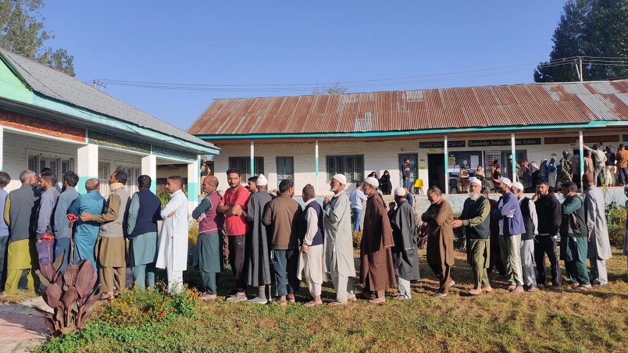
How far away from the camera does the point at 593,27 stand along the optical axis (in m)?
34.2

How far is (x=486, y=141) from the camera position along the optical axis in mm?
17422

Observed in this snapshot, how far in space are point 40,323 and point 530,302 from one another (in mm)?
6121

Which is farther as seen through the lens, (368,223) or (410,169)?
(410,169)

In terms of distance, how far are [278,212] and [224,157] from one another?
13.7m

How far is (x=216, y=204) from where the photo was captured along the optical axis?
19.4ft

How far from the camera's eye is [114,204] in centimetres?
553

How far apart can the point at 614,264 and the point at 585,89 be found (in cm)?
1364

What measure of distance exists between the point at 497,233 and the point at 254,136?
472 inches

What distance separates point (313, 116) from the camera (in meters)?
18.7

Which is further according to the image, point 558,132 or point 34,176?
point 558,132

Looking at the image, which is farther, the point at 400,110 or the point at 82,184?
the point at 400,110

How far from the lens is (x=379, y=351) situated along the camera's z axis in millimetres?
4059

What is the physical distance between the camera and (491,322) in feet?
16.0

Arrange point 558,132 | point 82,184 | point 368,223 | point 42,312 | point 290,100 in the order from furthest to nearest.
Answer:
point 290,100 > point 558,132 > point 82,184 > point 368,223 > point 42,312

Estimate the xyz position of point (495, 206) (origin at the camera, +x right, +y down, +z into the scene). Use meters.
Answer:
(2.93, 0.48, 6.73)

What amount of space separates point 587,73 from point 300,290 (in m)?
38.8

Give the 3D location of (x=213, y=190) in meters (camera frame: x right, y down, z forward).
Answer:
(-1.45, 0.21, 6.04)

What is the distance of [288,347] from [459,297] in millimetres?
2900

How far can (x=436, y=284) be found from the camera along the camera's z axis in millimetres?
6844

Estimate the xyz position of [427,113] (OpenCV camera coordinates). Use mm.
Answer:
(4807, -2656, 17641)

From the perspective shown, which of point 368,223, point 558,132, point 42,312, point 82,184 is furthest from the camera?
point 558,132

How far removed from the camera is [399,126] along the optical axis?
54.6ft
